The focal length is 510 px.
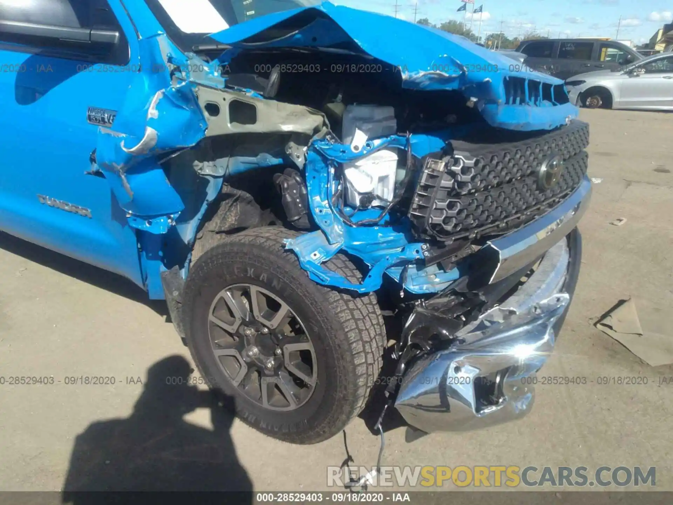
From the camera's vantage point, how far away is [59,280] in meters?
3.58

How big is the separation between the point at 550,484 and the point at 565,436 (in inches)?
11.6

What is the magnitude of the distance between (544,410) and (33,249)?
3818 mm

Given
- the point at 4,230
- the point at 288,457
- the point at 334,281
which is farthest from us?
the point at 4,230

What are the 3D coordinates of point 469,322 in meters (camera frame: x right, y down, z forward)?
(0.55, 0.29, 2.12)

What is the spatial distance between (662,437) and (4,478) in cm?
292

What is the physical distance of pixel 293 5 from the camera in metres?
3.36

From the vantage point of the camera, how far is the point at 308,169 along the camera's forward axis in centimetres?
204

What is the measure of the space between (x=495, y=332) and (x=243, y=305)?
1.07 metres

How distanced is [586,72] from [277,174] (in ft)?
45.8

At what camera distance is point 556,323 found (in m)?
2.28

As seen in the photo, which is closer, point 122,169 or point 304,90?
point 122,169

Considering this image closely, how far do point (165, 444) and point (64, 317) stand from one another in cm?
132

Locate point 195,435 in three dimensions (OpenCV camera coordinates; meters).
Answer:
(-0.66, 0.85, 2.39)

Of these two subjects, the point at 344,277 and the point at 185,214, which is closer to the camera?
the point at 344,277

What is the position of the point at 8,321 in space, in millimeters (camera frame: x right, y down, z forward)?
(-1990, 416, 3121)

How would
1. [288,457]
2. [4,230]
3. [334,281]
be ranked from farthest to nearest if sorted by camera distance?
[4,230], [288,457], [334,281]

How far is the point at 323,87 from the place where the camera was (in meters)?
2.36

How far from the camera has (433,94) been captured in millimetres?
2338

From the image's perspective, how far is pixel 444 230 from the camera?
193 cm

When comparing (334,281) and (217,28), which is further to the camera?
(217,28)

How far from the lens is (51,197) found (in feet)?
9.12

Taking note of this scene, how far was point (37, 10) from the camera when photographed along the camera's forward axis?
2484mm
